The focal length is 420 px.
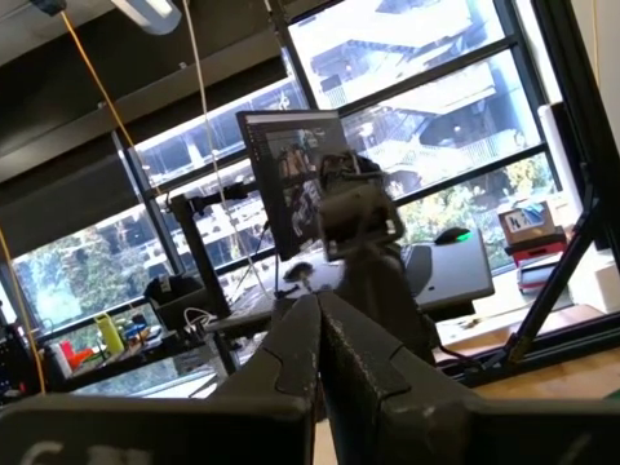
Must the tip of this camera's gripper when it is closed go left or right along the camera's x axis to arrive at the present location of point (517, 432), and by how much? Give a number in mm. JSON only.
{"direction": "right", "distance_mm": 17}

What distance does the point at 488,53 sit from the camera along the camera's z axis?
3.582 meters

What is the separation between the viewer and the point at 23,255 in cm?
341.7

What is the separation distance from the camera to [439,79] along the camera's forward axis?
358.4cm

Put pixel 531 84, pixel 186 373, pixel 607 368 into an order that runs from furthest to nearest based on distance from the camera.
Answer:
1. pixel 531 84
2. pixel 186 373
3. pixel 607 368

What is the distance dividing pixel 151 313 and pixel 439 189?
8.189 ft

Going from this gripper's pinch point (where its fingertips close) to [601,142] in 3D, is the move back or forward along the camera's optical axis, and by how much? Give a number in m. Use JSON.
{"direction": "forward", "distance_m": 0.560}

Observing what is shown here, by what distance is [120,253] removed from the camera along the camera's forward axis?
3447 mm

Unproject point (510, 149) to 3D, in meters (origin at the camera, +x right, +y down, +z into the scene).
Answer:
(1.662, -0.694, 3.623)

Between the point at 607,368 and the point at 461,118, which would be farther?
the point at 461,118

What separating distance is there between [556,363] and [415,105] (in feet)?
10.422

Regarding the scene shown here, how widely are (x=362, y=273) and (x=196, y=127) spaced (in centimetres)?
337.1

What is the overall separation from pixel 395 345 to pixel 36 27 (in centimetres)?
416.8

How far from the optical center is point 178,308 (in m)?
2.348

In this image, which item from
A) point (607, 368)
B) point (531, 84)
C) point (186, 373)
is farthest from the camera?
point (531, 84)

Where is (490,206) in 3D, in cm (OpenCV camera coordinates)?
(149.7, -22.1, 362.8)

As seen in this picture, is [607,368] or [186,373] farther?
[186,373]

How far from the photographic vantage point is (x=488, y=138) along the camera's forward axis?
3.618 meters

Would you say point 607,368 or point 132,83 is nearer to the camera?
point 607,368

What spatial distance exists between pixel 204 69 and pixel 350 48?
122.9cm

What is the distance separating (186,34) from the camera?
131.44 inches

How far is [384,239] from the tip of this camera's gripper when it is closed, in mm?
318

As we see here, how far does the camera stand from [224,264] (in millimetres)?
3233

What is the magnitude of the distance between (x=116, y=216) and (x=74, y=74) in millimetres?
1237

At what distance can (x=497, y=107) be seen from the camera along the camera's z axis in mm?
3610

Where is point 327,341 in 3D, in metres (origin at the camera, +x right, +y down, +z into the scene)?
(0.003, 0.023, 0.089)

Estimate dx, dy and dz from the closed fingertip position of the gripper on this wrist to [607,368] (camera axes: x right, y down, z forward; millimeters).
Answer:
(447, 186, 554)
